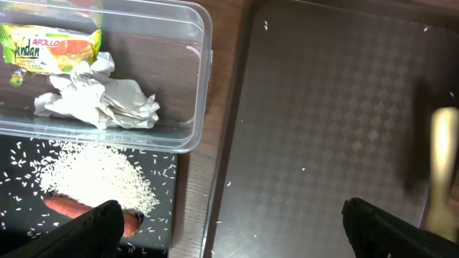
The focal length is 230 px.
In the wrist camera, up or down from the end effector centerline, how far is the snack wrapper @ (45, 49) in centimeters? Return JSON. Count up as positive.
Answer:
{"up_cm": 3.6}
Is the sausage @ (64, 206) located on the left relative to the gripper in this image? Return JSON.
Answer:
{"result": true}
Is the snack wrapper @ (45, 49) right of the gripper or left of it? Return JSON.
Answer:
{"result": "left"}
